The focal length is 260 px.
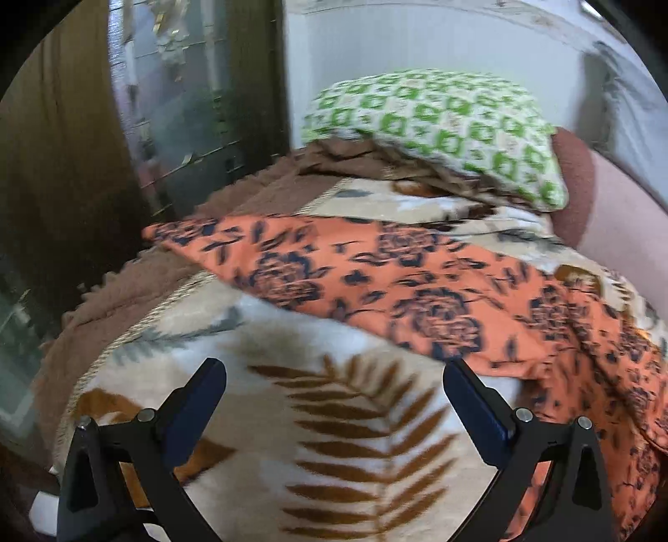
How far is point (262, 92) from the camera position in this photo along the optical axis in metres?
0.648

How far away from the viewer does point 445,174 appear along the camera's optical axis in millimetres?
329

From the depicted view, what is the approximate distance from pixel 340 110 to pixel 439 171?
0.666 ft

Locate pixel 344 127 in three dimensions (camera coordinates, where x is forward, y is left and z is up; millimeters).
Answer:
(377, -19, 272)

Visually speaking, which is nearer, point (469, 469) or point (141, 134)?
point (469, 469)

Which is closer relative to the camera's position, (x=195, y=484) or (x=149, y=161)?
(x=195, y=484)

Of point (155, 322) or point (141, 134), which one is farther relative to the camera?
point (141, 134)

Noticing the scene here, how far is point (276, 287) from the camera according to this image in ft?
0.733

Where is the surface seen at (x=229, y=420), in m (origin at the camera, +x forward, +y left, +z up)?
(0.144, 0.069, -0.090)

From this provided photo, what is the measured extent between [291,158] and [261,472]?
424 millimetres

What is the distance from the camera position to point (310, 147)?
13.59 inches

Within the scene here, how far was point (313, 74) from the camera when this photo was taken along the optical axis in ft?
2.240

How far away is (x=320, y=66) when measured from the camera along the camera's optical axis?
64.9 centimetres

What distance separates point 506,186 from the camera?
30.8 centimetres

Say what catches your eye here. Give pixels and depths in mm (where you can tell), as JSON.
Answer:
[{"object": "pink bolster", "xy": [605, 208]}, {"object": "green-and-white patterned pillow", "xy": [439, 124], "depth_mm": 317}]

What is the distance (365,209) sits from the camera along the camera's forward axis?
0.311 m

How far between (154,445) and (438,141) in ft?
1.452

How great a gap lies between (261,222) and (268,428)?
8.04 inches
